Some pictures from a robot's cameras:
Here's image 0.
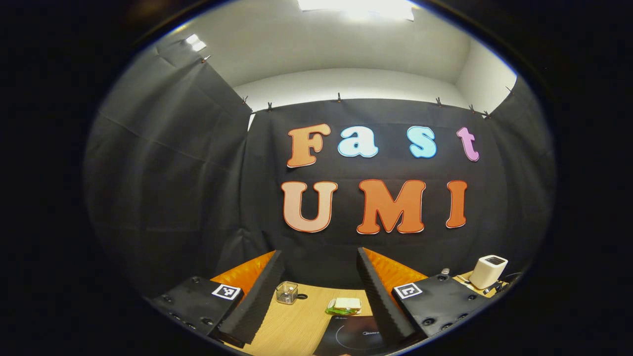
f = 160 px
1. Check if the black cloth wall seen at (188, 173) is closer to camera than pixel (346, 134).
yes
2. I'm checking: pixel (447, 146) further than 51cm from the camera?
yes
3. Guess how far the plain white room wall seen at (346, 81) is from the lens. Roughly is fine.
In this image, the depth of the plain white room wall seen at (346, 81) is roughly 191cm.
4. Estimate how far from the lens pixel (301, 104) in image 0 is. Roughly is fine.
Relative to the camera, pixel (301, 104) in image 0 sits at a depth of 118cm.
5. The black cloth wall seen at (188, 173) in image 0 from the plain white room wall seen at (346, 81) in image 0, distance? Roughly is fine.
The actual distance between the black cloth wall seen at (188, 173) in image 0 and the plain white room wall seen at (346, 81) in image 0 is close to 239cm.
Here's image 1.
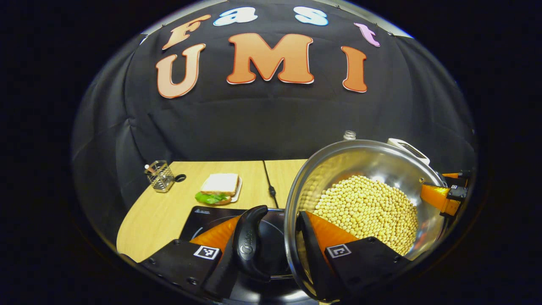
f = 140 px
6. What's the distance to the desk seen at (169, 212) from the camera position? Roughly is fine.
From the viewpoint of this photo, the desk seen at (169, 212) is 28cm away.
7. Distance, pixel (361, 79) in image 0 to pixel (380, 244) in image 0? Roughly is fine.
The straight-line distance between pixel (361, 79) in image 0 and pixel (380, 244) in image 0 is 244cm.
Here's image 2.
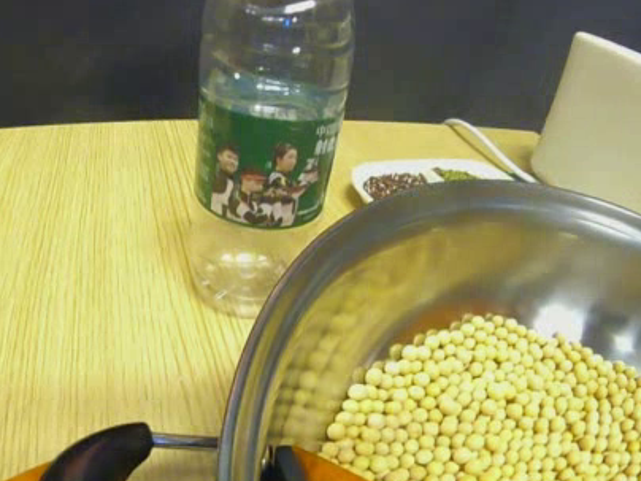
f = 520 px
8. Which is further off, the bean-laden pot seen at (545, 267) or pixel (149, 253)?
Seen from the camera, of the bean-laden pot seen at (545, 267) and pixel (149, 253) the further one is pixel (149, 253).
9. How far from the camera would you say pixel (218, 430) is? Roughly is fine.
In this image, the depth of pixel (218, 430) is roughly 20cm.
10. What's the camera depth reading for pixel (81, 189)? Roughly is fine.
From the viewpoint of this photo, pixel (81, 189) is 32cm away.
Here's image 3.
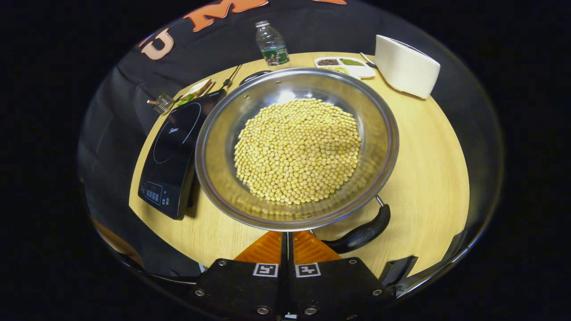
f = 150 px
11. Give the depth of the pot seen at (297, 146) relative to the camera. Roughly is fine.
The pot seen at (297, 146) appears at a camera distance of 19cm.
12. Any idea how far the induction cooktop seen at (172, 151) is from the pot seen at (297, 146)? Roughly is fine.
Between the induction cooktop seen at (172, 151) and the pot seen at (297, 146), the distance is 25cm.
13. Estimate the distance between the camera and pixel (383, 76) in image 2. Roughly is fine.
The distance from the camera to pixel (383, 76) in image 2 comes out to 55cm.
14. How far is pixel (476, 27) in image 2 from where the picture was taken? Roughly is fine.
Looking through the camera, pixel (476, 27) in image 2 is about 55cm away.
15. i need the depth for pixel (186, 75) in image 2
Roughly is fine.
Pixel (186, 75) in image 2 has a depth from the camera of 47cm.
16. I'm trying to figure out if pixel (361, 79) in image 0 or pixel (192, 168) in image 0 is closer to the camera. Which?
Measured from the camera, the closer of pixel (361, 79) in image 0 and pixel (192, 168) in image 0 is pixel (192, 168) in image 0.
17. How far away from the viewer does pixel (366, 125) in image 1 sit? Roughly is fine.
Looking through the camera, pixel (366, 125) in image 1 is about 58cm away.
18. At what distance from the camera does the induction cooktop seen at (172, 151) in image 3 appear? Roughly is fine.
In camera coordinates, the induction cooktop seen at (172, 151) in image 3 has a depth of 24cm.
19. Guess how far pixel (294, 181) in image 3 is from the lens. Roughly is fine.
Looking through the camera, pixel (294, 181) in image 3 is about 18cm away.
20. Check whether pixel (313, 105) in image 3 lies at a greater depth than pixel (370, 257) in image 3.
yes
